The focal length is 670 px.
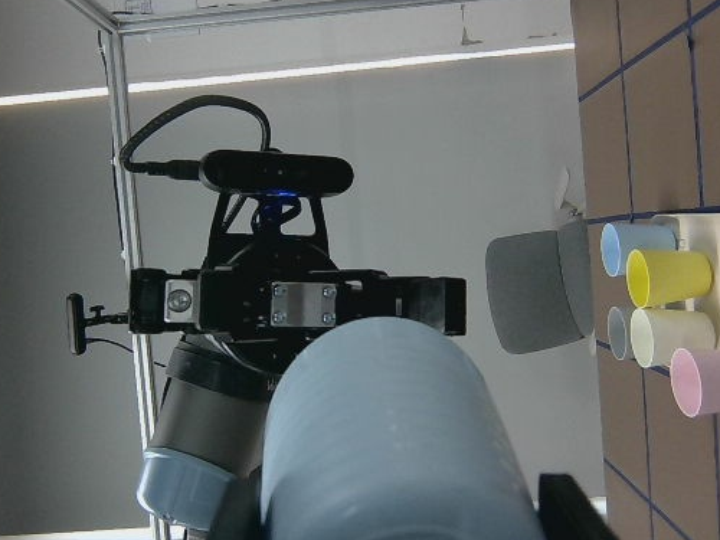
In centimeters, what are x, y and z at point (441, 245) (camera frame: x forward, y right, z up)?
(252.4, 30.6, 9.2)

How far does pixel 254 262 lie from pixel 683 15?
75.9cm

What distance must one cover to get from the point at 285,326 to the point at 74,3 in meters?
1.136

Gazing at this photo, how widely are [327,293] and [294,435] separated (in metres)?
0.161

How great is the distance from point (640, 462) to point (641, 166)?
50.8 cm

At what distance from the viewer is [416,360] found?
170mm

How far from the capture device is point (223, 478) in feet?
1.508

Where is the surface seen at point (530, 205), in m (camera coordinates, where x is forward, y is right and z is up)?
(2.498, 0.634, 0.241)

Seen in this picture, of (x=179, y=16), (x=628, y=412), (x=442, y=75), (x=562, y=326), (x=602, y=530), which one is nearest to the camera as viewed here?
(x=602, y=530)

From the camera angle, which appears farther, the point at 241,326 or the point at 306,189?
the point at 306,189

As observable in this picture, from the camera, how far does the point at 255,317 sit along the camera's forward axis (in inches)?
11.91

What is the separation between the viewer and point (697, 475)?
36.97 inches

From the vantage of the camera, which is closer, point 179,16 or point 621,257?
point 621,257

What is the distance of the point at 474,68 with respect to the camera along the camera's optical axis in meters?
2.485

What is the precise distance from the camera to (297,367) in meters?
0.186

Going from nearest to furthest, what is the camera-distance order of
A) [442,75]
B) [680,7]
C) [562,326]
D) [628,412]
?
[680,7]
[628,412]
[562,326]
[442,75]

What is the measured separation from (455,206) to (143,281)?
7.522 ft

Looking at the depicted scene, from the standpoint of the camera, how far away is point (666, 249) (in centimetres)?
86.9

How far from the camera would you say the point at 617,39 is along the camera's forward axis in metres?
1.093

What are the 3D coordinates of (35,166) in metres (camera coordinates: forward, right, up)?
(2.554, -1.249, 0.399)

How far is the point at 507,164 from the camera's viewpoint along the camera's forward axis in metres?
2.497

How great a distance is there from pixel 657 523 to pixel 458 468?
3.737 feet
